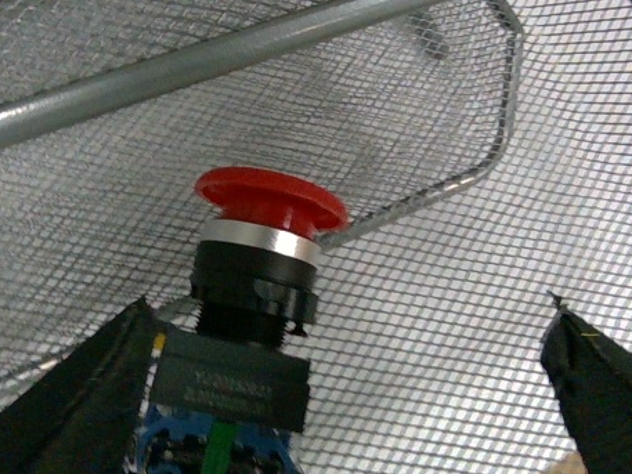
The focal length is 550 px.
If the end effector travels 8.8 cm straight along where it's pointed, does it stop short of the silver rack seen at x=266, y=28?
no
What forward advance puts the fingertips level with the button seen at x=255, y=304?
12 mm
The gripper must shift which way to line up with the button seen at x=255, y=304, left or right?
left
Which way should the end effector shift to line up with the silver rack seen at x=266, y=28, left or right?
left
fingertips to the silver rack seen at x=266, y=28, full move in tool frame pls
15 mm left, 38 mm up, 50 mm forward
